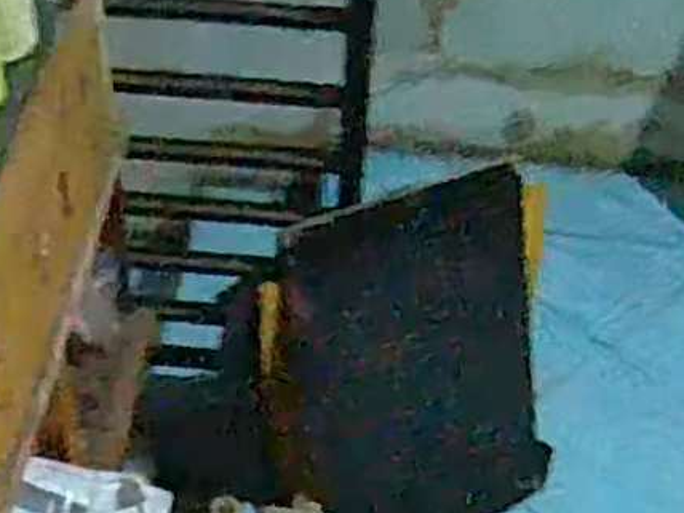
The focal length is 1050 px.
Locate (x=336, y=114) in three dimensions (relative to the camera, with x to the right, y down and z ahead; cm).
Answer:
(-0.8, -19.1, 140.1)

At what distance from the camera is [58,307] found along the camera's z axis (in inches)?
37.30

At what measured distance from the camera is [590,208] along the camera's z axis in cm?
163.0

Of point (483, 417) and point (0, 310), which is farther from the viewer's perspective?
point (483, 417)

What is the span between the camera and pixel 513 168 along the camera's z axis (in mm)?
1557

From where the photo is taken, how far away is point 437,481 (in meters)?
1.593

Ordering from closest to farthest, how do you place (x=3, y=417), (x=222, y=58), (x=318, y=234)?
1. (x=3, y=417)
2. (x=222, y=58)
3. (x=318, y=234)

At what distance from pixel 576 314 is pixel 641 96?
1.157ft

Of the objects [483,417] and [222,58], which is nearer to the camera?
[222,58]

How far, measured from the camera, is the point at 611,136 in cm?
161.2

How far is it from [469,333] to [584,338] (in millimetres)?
191

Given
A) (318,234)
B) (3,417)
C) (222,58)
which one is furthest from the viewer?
(318,234)

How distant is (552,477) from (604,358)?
0.203 m

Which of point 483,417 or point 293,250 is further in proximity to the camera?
point 483,417

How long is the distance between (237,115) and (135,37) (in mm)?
173

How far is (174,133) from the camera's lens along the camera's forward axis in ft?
4.759

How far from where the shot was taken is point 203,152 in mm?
1455

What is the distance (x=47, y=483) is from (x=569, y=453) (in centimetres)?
89.1

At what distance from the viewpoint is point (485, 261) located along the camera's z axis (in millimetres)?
1600

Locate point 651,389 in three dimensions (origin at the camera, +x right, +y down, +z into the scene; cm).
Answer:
(46.9, 20.0, 160.9)

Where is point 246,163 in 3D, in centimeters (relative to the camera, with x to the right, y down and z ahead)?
(-13.2, -12.9, 145.0)

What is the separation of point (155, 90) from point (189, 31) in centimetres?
10.5

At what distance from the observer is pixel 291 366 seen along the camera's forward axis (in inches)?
59.63
